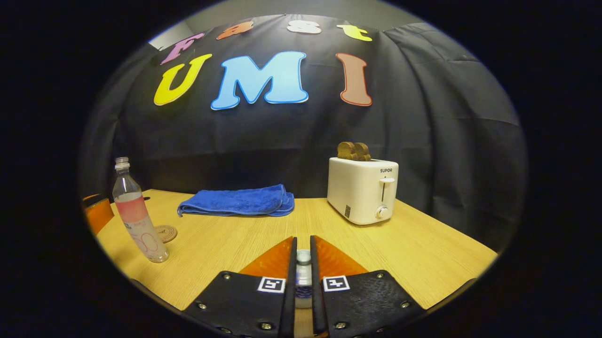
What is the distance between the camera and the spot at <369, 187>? 29.5 cm
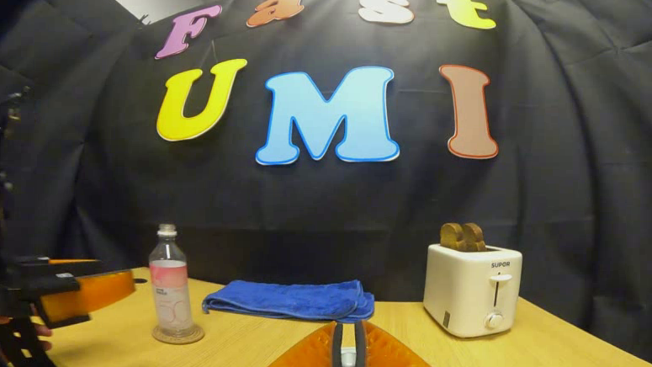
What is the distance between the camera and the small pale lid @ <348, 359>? 9.3 cm
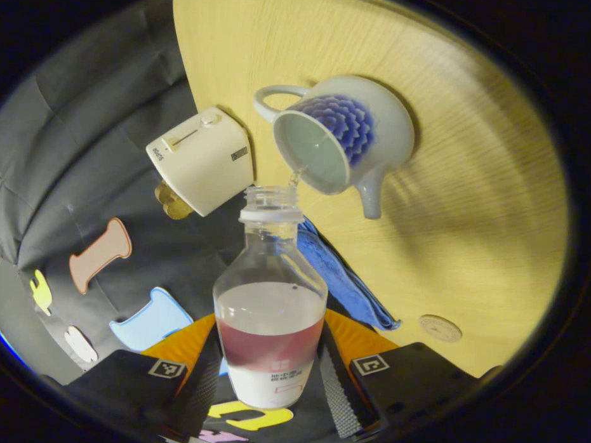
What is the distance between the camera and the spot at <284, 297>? 8.8 cm
